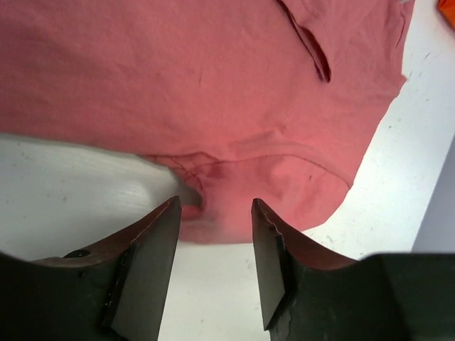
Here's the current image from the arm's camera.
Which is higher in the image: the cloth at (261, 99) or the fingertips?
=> the cloth at (261, 99)
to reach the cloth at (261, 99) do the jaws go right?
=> yes
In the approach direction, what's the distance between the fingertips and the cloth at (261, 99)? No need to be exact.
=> about 0.12 m
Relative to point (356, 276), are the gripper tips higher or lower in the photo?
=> higher
